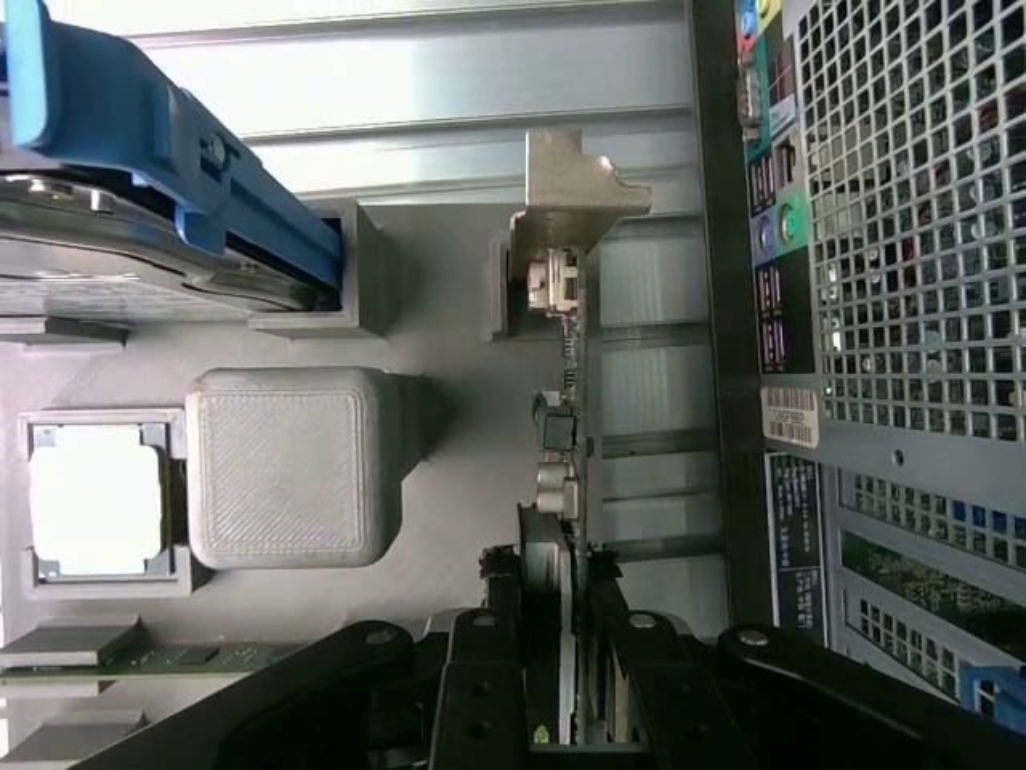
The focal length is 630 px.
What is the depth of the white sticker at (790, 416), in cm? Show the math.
True size ≈ 1.7 cm
Edge pixels: (790, 387), (790, 441)
Size in pixels = 441 - 387 = 54 px
Depth = focal length × true size / size in pixels = 630 × 1.7 / 54 = 19.8 cm
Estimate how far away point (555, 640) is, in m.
0.146
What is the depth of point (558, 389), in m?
0.229
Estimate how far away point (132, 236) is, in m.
0.097
